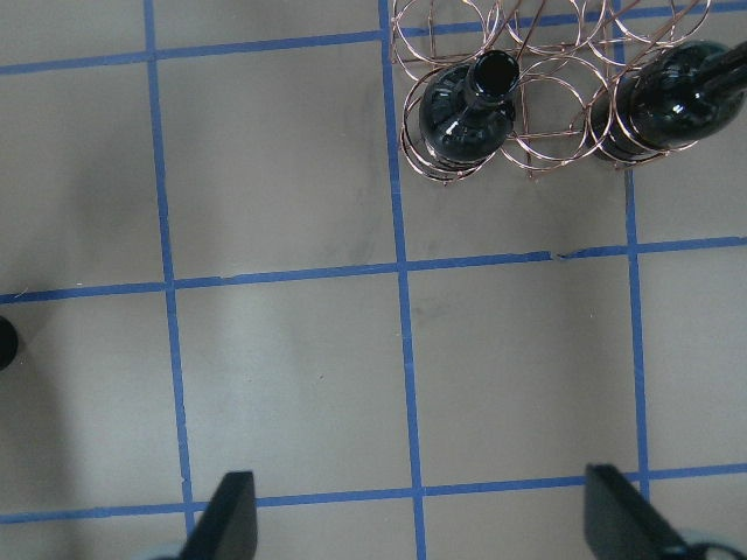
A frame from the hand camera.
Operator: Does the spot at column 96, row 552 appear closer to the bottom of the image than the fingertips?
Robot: yes
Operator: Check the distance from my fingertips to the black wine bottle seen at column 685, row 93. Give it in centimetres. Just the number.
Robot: 35
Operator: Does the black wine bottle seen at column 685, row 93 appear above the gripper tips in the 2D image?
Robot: yes
